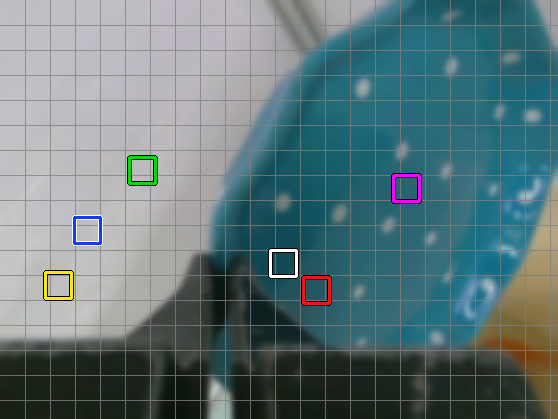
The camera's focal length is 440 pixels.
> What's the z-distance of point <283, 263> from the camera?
Roughly 0.172 m.
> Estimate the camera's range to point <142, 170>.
Looks like 0.455 m.
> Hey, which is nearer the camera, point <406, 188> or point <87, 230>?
The closer one is point <406, 188>.
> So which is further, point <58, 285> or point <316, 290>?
Point <58, 285> is farther.
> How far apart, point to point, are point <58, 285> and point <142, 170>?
Roughly 0.147 m.
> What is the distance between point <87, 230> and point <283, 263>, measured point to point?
I get 0.323 m.
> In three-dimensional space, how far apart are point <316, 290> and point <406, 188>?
The distance is about 0.060 m.
